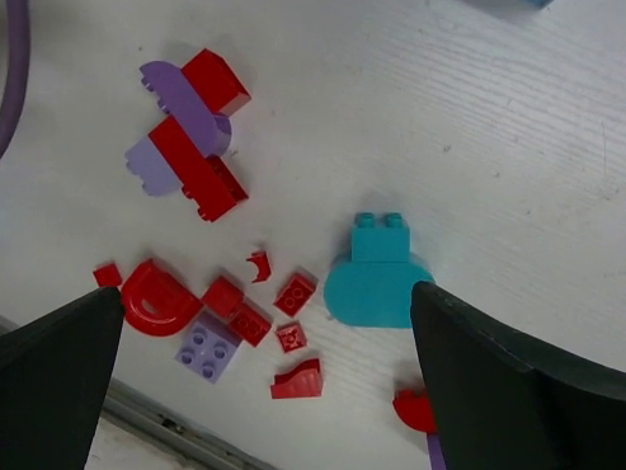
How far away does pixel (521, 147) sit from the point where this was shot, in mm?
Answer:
Roughly 292 mm.
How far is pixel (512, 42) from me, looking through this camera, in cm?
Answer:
Depth: 28.2 cm.
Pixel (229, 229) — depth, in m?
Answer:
Depth: 0.320 m.
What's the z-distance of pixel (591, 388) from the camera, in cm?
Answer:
Estimated at 7.3 cm.
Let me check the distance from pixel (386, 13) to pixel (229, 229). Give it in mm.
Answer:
Roughly 159 mm in a straight line.
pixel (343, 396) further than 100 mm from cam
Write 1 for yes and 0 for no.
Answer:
1
